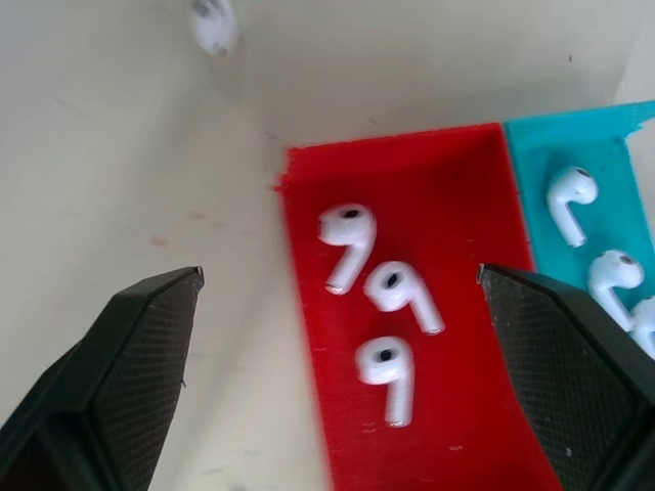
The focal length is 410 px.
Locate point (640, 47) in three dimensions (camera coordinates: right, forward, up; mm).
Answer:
(157, 195, 97)

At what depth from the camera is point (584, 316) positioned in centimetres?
6.7

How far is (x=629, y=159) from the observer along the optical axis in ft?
0.58

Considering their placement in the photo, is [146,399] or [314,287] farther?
[314,287]

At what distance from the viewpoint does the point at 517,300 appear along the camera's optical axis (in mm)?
84

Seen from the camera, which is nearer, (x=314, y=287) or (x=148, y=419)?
(x=148, y=419)

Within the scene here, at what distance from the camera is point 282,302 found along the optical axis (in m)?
0.17

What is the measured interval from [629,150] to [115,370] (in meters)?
0.22

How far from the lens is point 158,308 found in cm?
7.5

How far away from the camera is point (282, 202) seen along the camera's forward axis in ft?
0.55

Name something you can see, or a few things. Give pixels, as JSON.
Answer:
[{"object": "red tray", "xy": [480, 409]}]

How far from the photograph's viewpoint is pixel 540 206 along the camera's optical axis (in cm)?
16.8

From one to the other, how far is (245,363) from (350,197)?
3.12 inches

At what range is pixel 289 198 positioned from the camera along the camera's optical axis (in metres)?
0.17

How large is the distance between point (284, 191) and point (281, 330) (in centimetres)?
5.7

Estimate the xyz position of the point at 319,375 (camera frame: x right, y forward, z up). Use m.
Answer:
(0.000, 0.160, -0.052)

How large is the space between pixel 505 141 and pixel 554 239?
0.168 feet

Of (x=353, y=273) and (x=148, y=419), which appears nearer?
(x=148, y=419)
